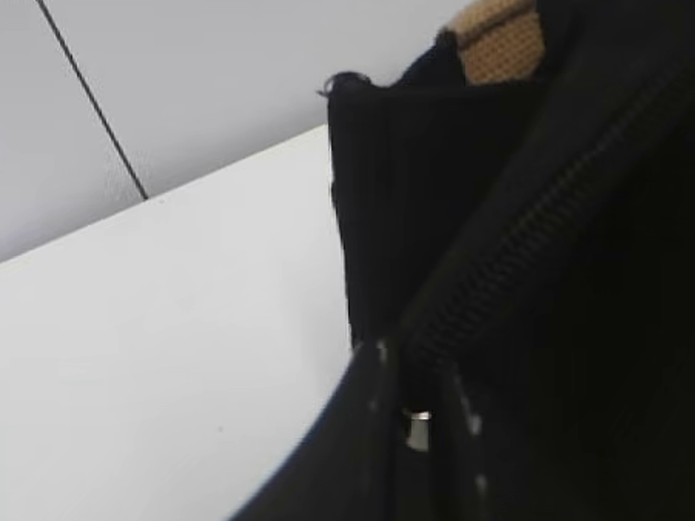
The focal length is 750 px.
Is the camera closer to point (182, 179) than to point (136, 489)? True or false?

false

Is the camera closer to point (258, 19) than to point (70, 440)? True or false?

false

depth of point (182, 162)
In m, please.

around 0.591 m

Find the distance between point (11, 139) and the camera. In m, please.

around 0.524 m

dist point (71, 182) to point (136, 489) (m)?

around 0.255 m

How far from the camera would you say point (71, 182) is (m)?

around 0.564 m

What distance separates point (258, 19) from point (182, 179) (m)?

around 0.141 m

